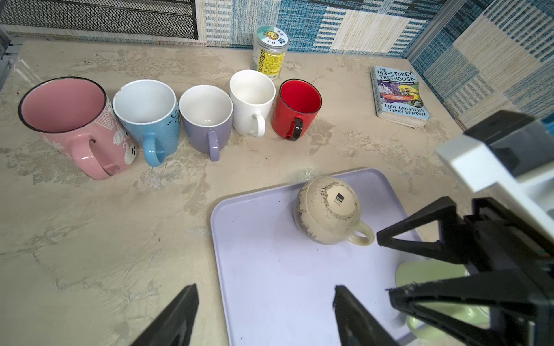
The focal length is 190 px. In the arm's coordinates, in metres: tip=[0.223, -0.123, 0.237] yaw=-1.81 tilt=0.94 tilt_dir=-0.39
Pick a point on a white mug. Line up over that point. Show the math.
White mug: at (252, 87)
Going straight down, the gripper lands at: (235, 273)
Error right in the picture ≈ 0.013 m
Error up in the picture ≈ 0.305 m
Picture right, in the arm's axes = (cos(yaw), sin(yaw)) = (cos(-1.81), sin(-1.81)) = (-0.237, -0.972)
Picture up, in the arm's axes = (-sin(yaw), cos(yaw)) = (0.972, -0.237)
Move = error right × picture right + error up × picture up = 0.013 × (-0.237, -0.972) + 0.305 × (0.972, -0.237) = (0.293, -0.085) m
New position = tip + move = (0.223, -0.123) + (0.293, -0.085) = (0.516, -0.208) m
Distance to move = √(0.293² + (-0.085)²) = 0.305 m
Lined up before moving (within 0.02 m)? 0.305 ≥ 0.02, so no
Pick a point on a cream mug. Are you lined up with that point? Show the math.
Cream mug: at (327, 210)
Going straight down, the gripper lands at: (235, 273)
Error right in the picture ≈ 0.121 m
Error up in the picture ≈ 0.074 m
Picture right, in the arm's axes = (cos(yaw), sin(yaw)) = (cos(-1.81), sin(-1.81)) = (-0.237, -0.972)
Picture up, in the arm's axes = (-sin(yaw), cos(yaw)) = (0.972, -0.237)
Move = error right × picture right + error up × picture up = 0.121 × (-0.237, -0.972) + 0.074 × (0.972, -0.237) = (0.043, -0.135) m
New position = tip + move = (0.223, -0.123) + (0.043, -0.135) = (0.266, -0.258) m
Distance to move = √(0.043² + (-0.135)²) = 0.142 m
Lined up (within 0.02 m)? 0.142 ≥ 0.02, so no
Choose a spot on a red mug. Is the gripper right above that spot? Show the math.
Red mug: at (299, 100)
Going straight down, the gripper lands at: (235, 273)
Error right in the picture ≈ 0.121 m
Error up in the picture ≈ 0.323 m
Picture right, in the arm's axes = (cos(yaw), sin(yaw)) = (cos(-1.81), sin(-1.81)) = (-0.237, -0.972)
Picture up, in the arm's axes = (-sin(yaw), cos(yaw)) = (0.972, -0.237)
Move = error right × picture right + error up × picture up = 0.121 × (-0.237, -0.972) + 0.323 × (0.972, -0.237) = (0.285, -0.194) m
New position = tip + move = (0.223, -0.123) + (0.285, -0.194) = (0.508, -0.317) m
Distance to move = √(0.285² + (-0.194)²) = 0.345 m
Lined up (within 0.02 m)? 0.345 ≥ 0.02, so no
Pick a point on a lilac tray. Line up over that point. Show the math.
Lilac tray: at (281, 273)
Going straight down, the gripper lands at: (235, 273)
Error right in the picture ≈ 0.073 m
Error up in the picture ≈ -0.001 m
Picture right, in the arm's axes = (cos(yaw), sin(yaw)) = (cos(-1.81), sin(-1.81)) = (-0.237, -0.972)
Picture up, in the arm's axes = (-sin(yaw), cos(yaw)) = (0.972, -0.237)
Move = error right × picture right + error up × picture up = 0.073 × (-0.237, -0.972) + (-0.001) × (0.972, -0.237) = (-0.018, -0.071) m
New position = tip + move = (0.223, -0.123) + (-0.018, -0.071) = (0.205, -0.194) m
Distance to move = √((-0.018)² + (-0.071)²) = 0.073 m
Lined up before moving (within 0.02 m)? 0.073 ≥ 0.02, so no
